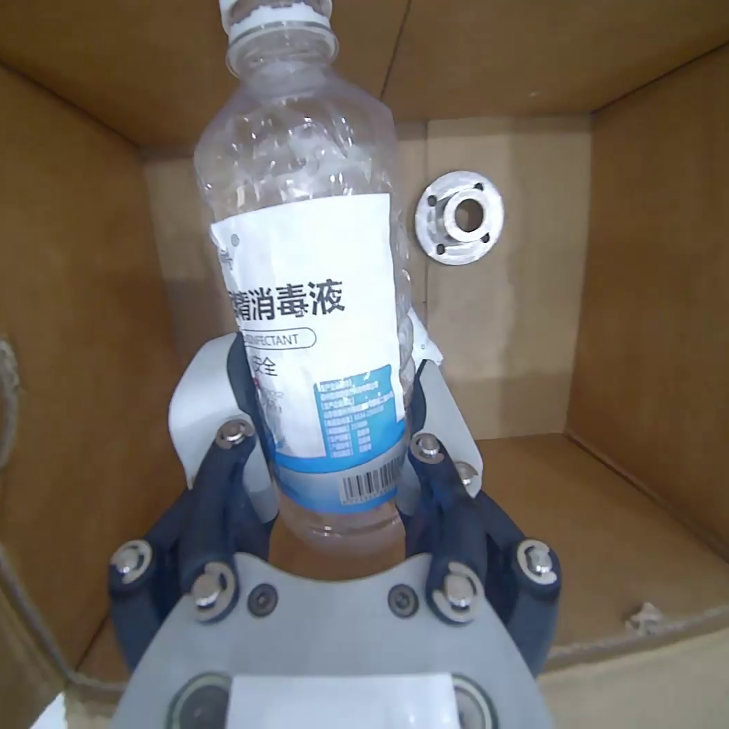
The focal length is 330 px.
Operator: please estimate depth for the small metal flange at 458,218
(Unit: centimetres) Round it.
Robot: 21 cm.
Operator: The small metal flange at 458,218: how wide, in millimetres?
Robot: 59 mm.
